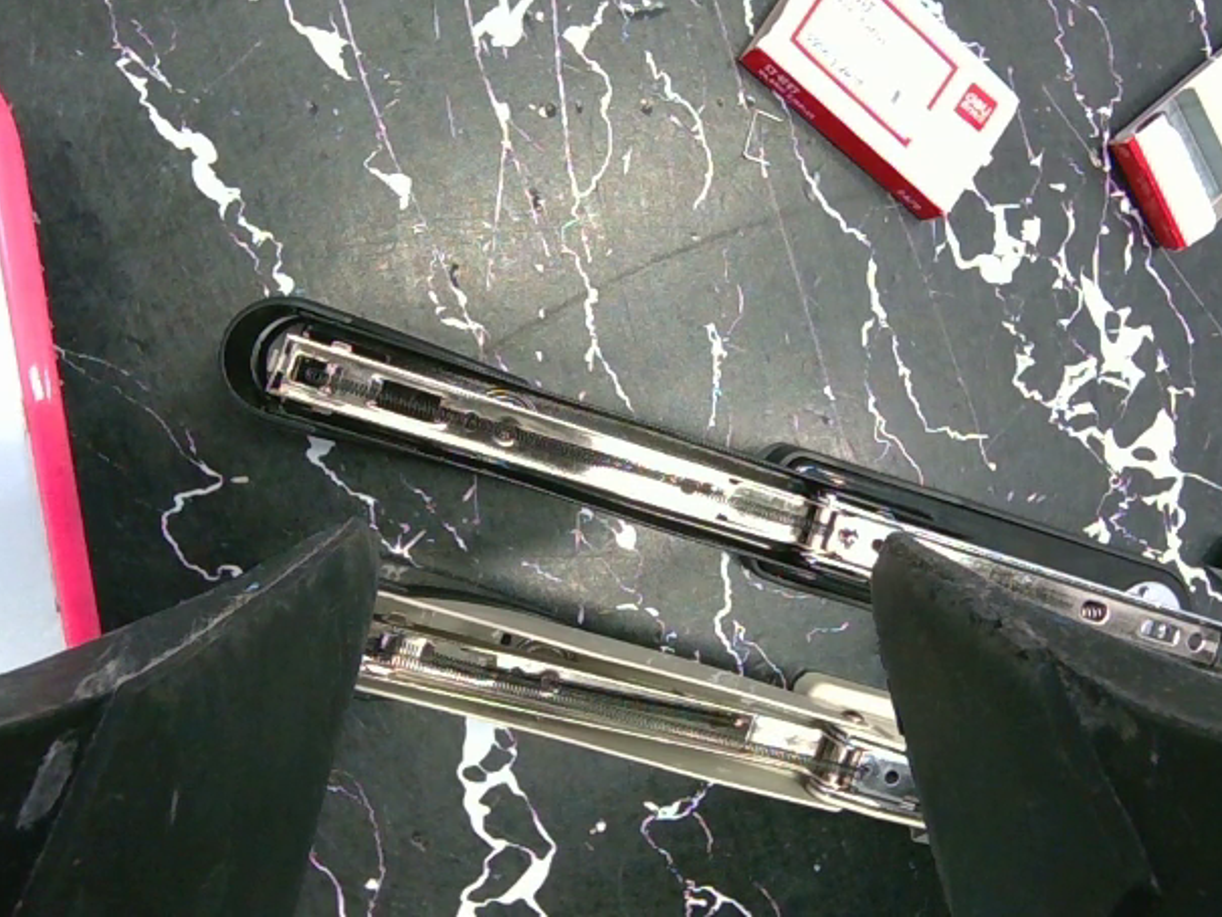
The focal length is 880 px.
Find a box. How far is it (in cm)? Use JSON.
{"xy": [857, 53], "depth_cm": 22.2}
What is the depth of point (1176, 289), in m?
0.269
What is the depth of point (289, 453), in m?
0.209
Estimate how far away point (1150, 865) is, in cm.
6.9
